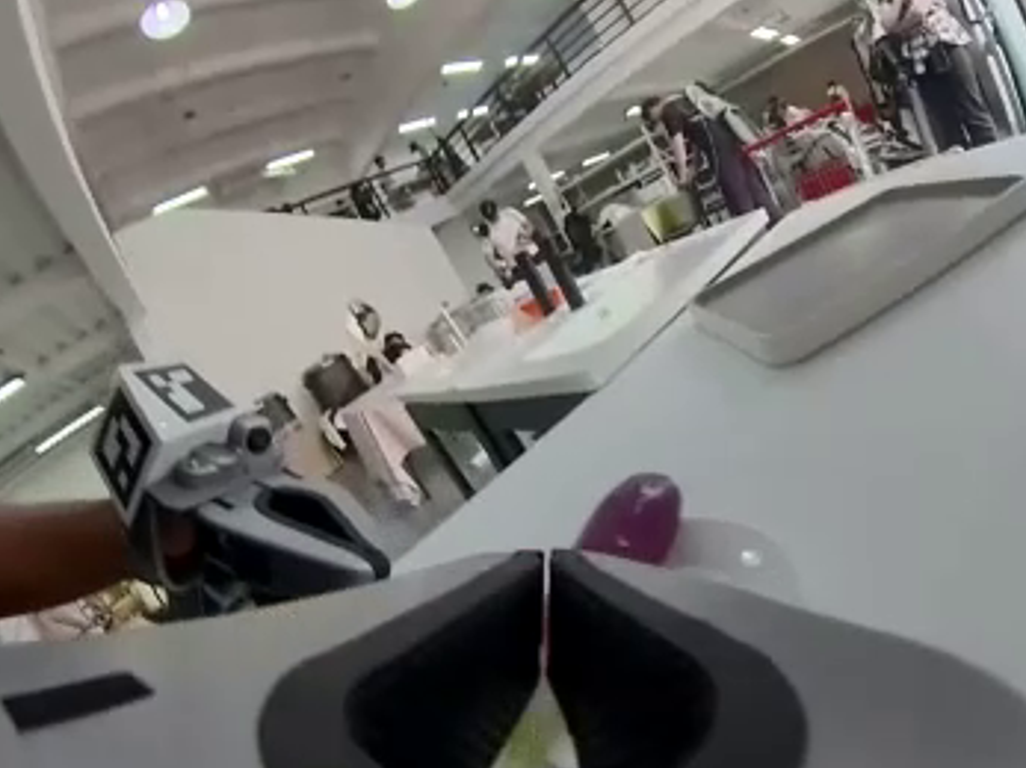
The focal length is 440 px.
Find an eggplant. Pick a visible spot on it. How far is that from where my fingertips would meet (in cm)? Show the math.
Where the fingertips would meet: pixel (516, 544), depth ≈ 10.7 cm
Eggplant: pixel (631, 518), depth ≈ 22.7 cm
Ahead = object depth - fingertip depth = 22.7 - 10.7 = 12.0 cm
Right of the fingertips ≈ 5.4 cm
Down from the fingertips ≈ 4.5 cm
Straight-line distance = √(ahead² + right² + down²) = √(12.0² + 5.4² + 4.5²) = 13.9 cm
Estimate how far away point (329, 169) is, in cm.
629.1
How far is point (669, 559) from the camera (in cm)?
24.4
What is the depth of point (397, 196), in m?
6.263
